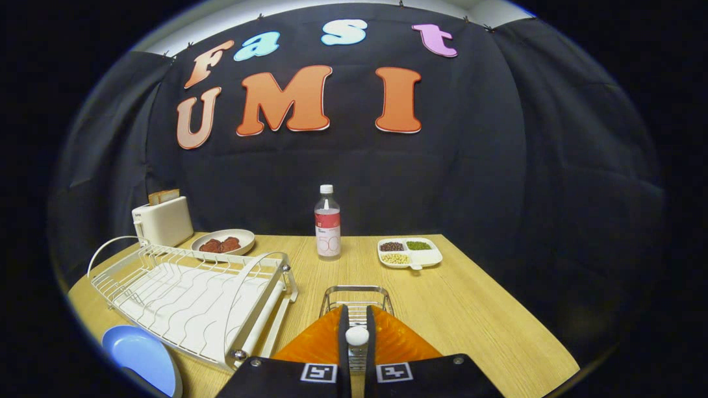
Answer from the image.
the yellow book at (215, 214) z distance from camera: yellow book not visible
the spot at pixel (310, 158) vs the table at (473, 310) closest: the table at (473, 310)
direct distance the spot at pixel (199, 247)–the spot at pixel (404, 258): 21.7 inches
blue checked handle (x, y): not in this picture
